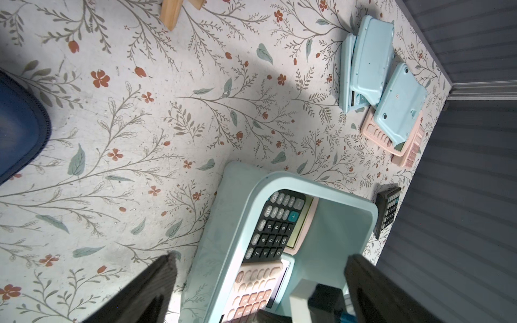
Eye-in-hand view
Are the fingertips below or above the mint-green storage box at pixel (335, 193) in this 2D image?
Below
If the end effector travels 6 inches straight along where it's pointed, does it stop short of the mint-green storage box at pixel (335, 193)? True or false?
False
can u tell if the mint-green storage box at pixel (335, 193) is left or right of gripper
right
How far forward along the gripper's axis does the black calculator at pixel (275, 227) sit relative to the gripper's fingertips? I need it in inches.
5.6
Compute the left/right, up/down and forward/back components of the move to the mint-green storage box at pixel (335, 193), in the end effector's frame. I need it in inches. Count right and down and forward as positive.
3.4, 1.2, 4.0
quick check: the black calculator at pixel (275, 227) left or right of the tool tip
right
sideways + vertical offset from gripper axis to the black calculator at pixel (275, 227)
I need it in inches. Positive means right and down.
1.1, 4.8
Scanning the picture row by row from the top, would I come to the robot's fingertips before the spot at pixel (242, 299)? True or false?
True
